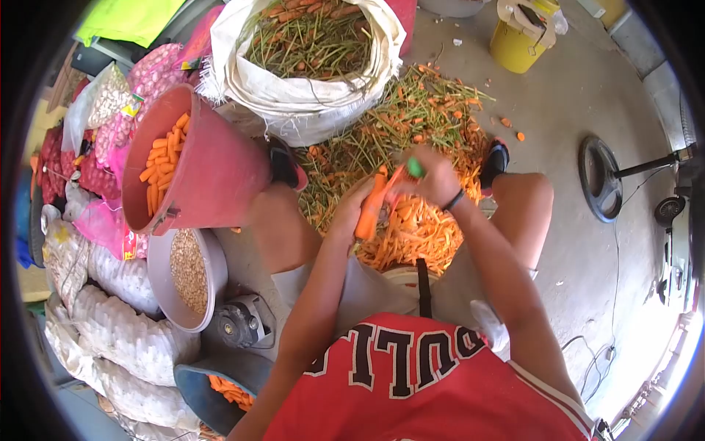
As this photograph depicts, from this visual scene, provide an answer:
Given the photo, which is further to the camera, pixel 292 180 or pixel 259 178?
pixel 292 180

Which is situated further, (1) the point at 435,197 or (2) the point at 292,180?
(2) the point at 292,180

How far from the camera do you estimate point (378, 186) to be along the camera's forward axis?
397 millimetres

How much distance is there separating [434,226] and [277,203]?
1.589 ft

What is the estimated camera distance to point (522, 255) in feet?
1.10

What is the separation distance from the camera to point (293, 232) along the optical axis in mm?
426

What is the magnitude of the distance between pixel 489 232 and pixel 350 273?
28.2cm

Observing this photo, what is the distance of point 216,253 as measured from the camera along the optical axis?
2.752 feet

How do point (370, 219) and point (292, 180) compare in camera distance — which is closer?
point (370, 219)

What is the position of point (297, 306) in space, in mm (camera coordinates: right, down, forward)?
(-110, 137, 362)

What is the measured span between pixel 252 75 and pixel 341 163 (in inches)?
16.26

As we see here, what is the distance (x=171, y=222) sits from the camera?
16.91 inches

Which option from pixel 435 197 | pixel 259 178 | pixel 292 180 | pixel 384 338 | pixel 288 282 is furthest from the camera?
pixel 292 180

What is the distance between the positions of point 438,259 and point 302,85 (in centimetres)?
70.3

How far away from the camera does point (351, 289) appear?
0.44m

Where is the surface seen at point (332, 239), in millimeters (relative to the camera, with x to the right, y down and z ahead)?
(-52, 22, 398)

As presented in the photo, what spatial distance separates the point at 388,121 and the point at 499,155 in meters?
0.49

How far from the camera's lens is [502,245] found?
0.31 m

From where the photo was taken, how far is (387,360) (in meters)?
0.29

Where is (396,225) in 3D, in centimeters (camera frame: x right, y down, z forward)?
(10.1, -0.5, 65.6)

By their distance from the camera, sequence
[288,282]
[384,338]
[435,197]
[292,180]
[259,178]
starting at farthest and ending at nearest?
[292,180], [259,178], [288,282], [435,197], [384,338]

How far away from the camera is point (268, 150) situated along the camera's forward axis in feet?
2.96

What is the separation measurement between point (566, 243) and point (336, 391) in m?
1.16
